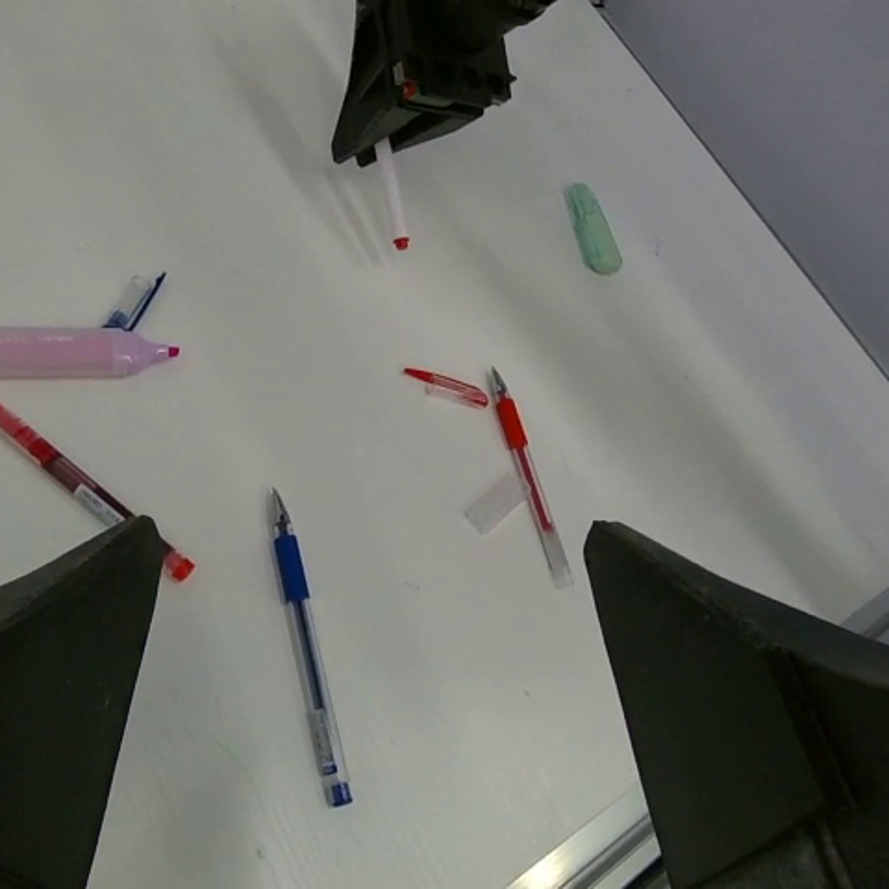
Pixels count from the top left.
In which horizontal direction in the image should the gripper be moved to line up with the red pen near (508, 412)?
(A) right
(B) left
(A) right

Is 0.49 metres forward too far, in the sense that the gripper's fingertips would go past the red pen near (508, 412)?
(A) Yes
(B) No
(A) Yes

